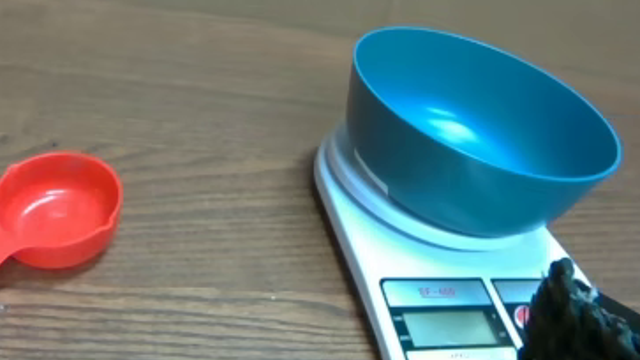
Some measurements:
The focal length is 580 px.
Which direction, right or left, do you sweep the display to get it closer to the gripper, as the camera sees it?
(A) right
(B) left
(B)

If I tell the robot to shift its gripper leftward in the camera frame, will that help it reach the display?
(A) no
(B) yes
(A)

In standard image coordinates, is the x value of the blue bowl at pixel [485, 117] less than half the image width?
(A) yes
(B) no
(B)

